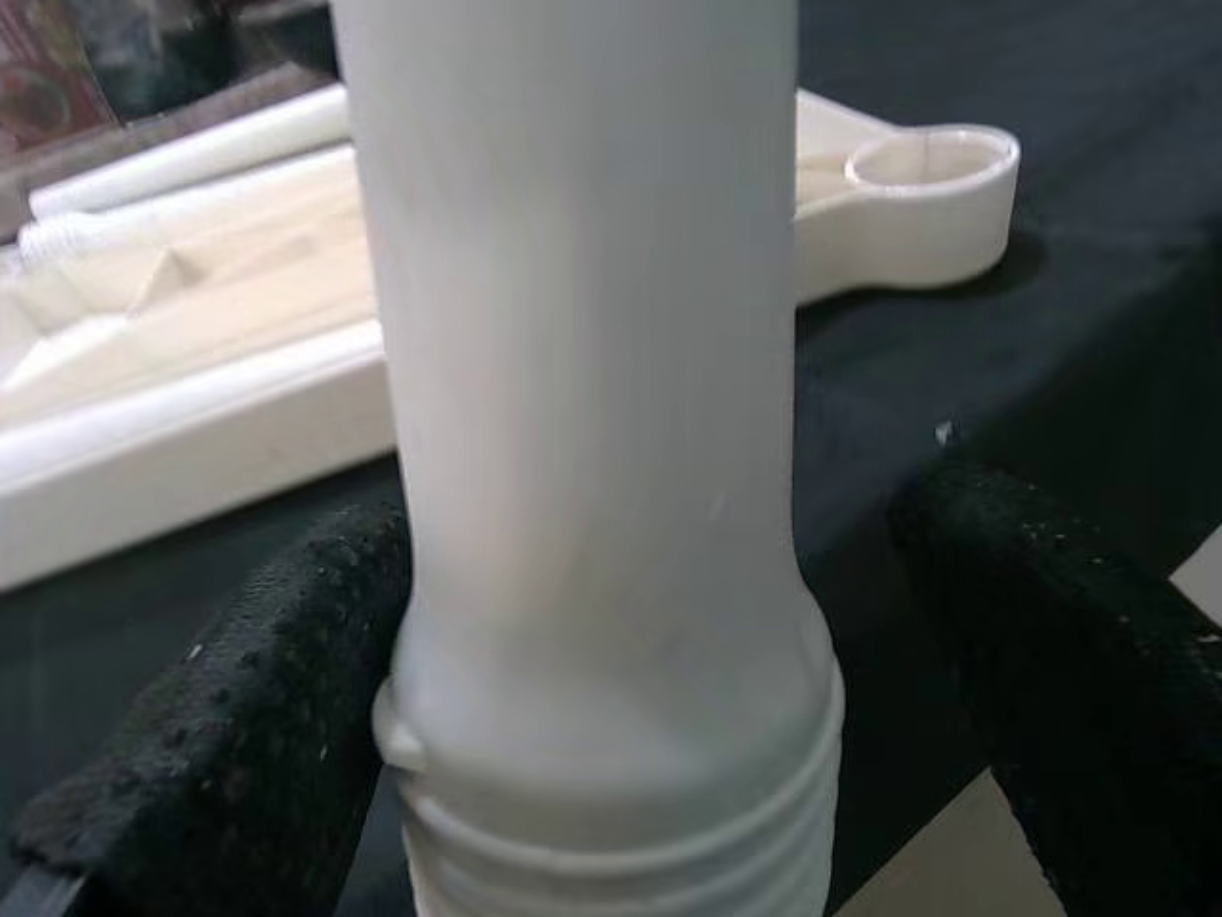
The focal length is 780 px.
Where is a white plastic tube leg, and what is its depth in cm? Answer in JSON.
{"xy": [608, 715], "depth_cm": 6.5}
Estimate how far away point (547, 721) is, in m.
0.07
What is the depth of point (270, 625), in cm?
6.7
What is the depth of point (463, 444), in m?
0.06
